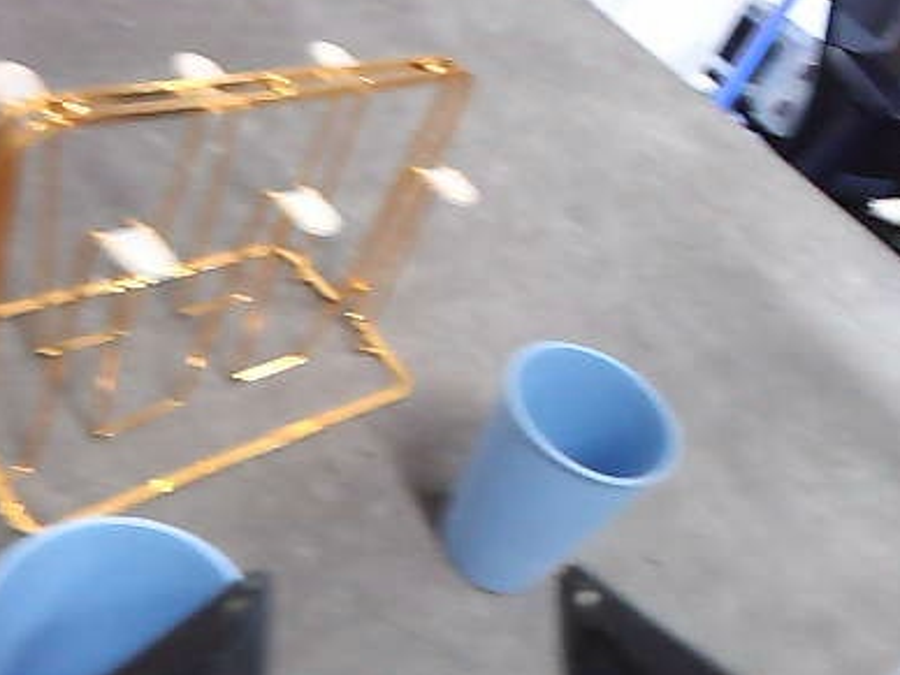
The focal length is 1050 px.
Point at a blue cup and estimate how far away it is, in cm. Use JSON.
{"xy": [578, 434], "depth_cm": 50.4}
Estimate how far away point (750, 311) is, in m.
0.780
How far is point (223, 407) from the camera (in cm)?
52.9
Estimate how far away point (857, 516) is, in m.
0.660
